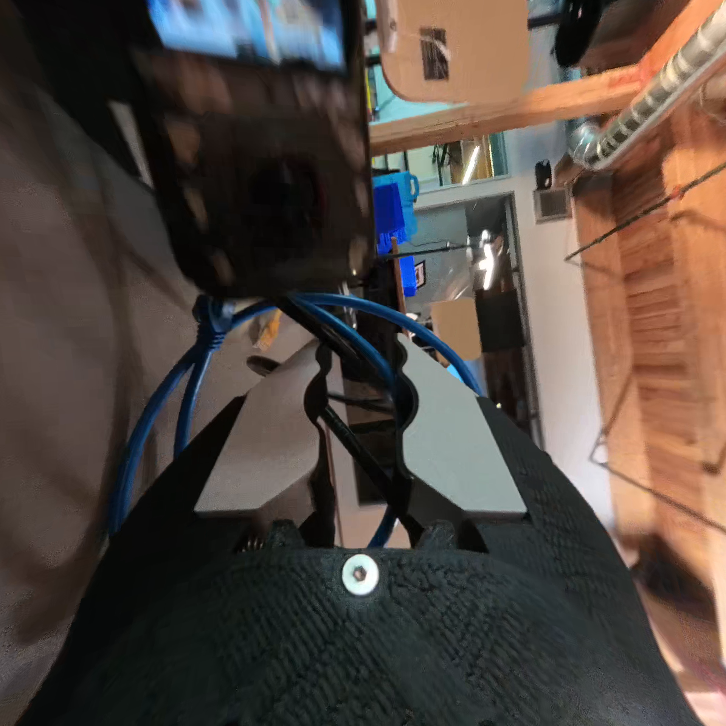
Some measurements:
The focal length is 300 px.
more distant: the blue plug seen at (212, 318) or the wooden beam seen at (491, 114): the wooden beam
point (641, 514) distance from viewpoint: 349 centimetres
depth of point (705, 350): 232 centimetres
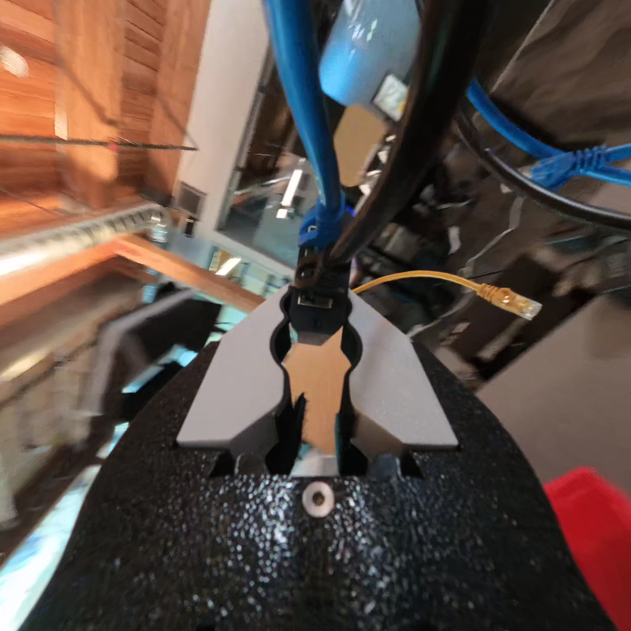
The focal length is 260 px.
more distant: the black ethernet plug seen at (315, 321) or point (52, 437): point (52, 437)
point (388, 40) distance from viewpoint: 283 centimetres
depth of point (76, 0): 188 centimetres
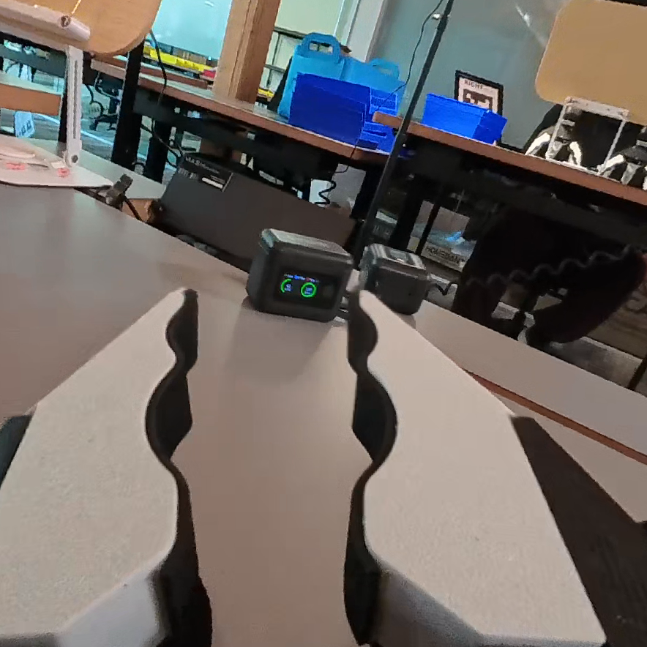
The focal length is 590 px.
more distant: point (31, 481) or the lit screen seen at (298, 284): the lit screen seen at (298, 284)
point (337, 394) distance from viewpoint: 39 centimetres
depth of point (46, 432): 9 centimetres
